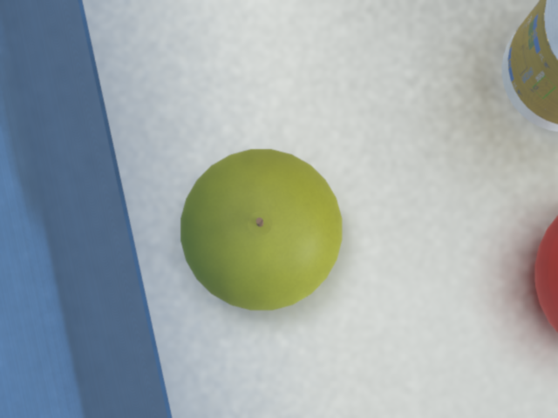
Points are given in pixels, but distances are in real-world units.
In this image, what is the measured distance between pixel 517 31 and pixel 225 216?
0.456 feet

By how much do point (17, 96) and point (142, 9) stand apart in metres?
0.067

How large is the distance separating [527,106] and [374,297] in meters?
0.097

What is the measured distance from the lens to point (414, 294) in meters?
0.508

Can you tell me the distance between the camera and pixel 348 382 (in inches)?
19.87

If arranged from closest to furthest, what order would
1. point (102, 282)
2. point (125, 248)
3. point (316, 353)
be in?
point (316, 353) → point (102, 282) → point (125, 248)

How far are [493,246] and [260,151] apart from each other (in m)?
0.107

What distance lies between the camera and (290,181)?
18.12 inches

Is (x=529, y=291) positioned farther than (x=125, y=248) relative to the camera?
No

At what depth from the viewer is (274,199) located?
45.6 cm

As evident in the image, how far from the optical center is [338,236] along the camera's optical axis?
1.546ft

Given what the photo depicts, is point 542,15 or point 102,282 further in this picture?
point 102,282

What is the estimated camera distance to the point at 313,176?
470 millimetres

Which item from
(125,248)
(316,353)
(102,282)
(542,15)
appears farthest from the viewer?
(125,248)

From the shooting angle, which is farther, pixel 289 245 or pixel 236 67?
pixel 236 67

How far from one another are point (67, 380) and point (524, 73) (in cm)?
21.5

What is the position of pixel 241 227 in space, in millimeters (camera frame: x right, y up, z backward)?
(-14, -7, -454)

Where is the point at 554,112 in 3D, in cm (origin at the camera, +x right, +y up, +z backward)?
(10.6, 3.7, -48.3)

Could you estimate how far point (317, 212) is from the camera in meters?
0.461

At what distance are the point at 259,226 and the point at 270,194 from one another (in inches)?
0.50

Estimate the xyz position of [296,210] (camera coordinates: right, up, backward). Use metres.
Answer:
(0.006, 0.000, -0.456)

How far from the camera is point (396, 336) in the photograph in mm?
506

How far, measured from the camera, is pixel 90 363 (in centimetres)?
57.0
